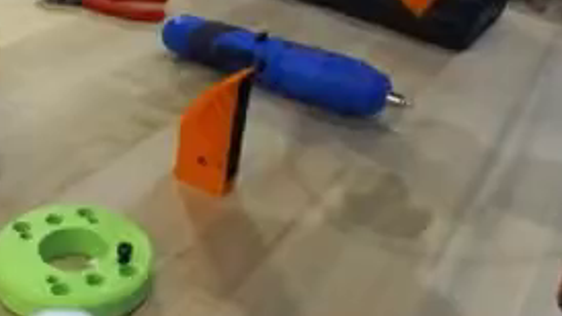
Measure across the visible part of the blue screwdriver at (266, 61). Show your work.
Real span ≈ 22.6 cm
Edge pixels: (162, 30), (408, 104)
Span in the image = √((408 − 162)² + (104 − 30)²) = 257 px
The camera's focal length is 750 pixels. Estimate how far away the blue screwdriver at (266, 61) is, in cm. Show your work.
Distance = focal length × real span ÷ span in the image = 750 × 22.6 ÷ 257 = 66.0 cm
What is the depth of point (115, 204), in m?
0.484
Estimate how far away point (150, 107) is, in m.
0.597
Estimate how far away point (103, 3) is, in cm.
74.4
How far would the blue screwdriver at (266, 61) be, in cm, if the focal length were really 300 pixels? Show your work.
Distance = focal length × real span ÷ span in the image = 300 × 22.6 ÷ 257 = 26.4 cm
